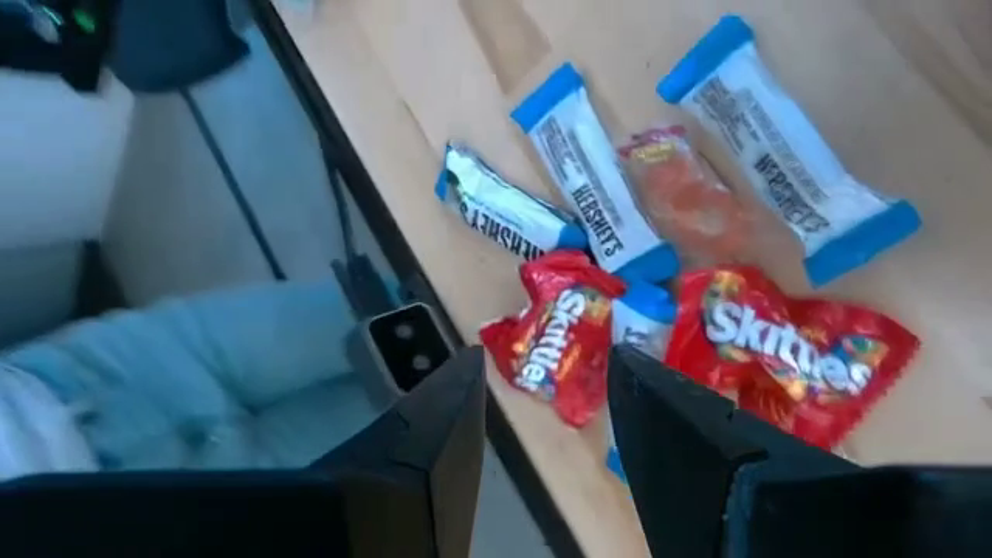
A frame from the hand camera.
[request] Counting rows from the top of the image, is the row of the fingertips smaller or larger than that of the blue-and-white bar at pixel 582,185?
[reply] Larger
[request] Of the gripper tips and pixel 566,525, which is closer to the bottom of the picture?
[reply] Pixel 566,525
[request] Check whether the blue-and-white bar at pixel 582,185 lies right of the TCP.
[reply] Yes
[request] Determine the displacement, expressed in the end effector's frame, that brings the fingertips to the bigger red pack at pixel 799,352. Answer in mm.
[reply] 87 mm to the right, 26 mm down, 52 mm forward
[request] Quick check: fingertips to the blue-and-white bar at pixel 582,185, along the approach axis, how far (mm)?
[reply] 116 mm
